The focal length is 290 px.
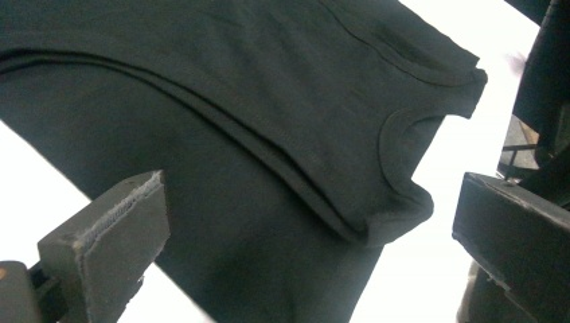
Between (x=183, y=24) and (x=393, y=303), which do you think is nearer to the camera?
(x=393, y=303)

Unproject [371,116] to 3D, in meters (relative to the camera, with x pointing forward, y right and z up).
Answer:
(0.229, 0.068, 0.036)

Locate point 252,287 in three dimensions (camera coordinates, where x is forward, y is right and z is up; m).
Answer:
(0.146, -0.017, -0.063)

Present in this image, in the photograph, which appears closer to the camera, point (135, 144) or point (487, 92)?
point (135, 144)

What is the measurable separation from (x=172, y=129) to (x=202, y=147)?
0.066 feet

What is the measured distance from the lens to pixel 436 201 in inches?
8.46

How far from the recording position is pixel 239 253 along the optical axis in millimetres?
152

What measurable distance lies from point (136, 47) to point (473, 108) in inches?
10.92

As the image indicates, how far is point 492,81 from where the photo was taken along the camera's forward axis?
1.073 ft

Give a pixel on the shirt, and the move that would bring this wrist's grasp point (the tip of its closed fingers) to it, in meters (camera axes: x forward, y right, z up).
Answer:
[256, 135], offset (0.073, -0.028, 0.024)

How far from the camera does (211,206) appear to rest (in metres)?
0.16

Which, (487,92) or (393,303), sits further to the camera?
(487,92)

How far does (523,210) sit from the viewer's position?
6.6 cm

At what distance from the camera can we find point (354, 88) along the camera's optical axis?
0.780 ft

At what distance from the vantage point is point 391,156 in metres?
0.21

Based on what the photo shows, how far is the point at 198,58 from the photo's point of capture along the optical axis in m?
0.20

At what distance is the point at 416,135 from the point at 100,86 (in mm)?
223

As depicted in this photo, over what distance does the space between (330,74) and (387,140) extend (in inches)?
2.78
